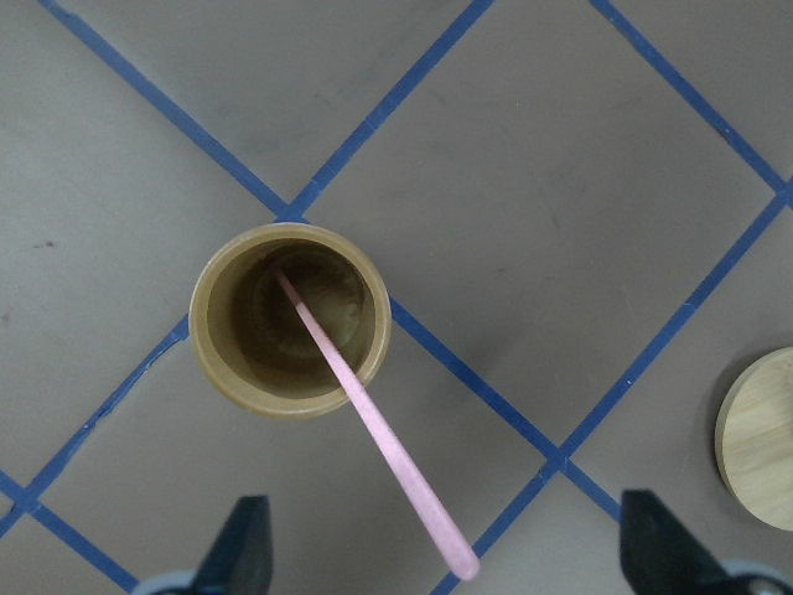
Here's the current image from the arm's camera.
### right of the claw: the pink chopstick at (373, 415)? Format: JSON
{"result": false}

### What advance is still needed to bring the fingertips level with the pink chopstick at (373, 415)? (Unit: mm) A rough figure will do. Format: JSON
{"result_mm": 57}

